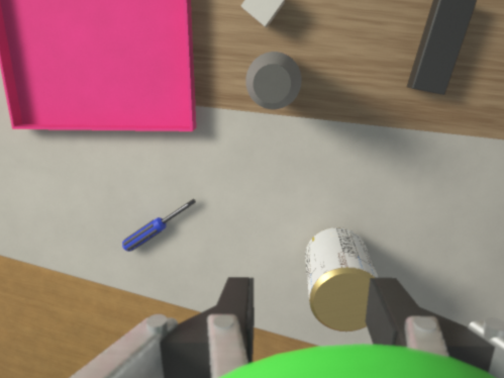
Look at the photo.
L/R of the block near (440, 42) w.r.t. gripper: Right.
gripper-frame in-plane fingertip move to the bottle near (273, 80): Left by 0.7 cm, up by 3.3 cm.
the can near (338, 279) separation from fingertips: 30.1 cm.
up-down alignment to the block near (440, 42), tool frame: Up by 5.8 cm.
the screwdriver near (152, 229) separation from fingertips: 41.5 cm.
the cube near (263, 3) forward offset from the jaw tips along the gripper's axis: 35.0 cm.
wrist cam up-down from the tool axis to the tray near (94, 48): Up by 5.2 cm.
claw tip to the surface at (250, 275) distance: 42.6 cm.
